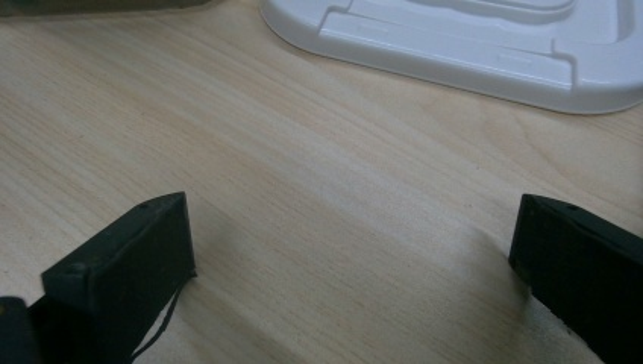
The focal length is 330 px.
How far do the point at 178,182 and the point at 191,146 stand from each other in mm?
14

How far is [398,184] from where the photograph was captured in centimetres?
10.9

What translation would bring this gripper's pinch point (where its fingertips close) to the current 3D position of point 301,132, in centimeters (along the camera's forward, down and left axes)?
(0.6, -2.4, 1.6)

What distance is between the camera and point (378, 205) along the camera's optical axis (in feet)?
0.345

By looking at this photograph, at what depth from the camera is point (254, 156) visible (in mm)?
114

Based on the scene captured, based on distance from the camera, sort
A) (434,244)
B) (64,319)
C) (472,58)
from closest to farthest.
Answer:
1. (64,319)
2. (434,244)
3. (472,58)

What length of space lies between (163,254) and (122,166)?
61mm

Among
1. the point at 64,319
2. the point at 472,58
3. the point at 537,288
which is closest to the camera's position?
the point at 64,319

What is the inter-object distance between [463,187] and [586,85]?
0.188 ft

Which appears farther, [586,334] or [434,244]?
[434,244]

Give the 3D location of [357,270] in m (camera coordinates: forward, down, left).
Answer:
(0.096, 0.026, -0.011)

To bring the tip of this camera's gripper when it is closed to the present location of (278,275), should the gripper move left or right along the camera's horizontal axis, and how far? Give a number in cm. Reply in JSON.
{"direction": "left", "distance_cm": 2.1}

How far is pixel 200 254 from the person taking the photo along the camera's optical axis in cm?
9.8

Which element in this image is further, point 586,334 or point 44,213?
point 44,213

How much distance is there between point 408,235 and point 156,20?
0.141 m

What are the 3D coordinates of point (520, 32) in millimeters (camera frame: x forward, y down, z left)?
(132, -60, -81)

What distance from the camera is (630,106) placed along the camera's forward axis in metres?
0.120

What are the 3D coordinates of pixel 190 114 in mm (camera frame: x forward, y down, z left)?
(122, -25, 48)

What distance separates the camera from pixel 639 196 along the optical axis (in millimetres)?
106

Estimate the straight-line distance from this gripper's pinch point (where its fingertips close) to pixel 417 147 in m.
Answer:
0.031

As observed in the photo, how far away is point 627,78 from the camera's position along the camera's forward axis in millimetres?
113

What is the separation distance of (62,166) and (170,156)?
37 millimetres

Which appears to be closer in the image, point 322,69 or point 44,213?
point 44,213

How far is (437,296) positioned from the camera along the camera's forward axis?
0.304 ft

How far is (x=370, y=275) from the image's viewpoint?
0.095m

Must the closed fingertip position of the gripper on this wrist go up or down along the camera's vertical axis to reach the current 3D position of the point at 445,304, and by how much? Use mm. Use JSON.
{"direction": "down", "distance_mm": 28}
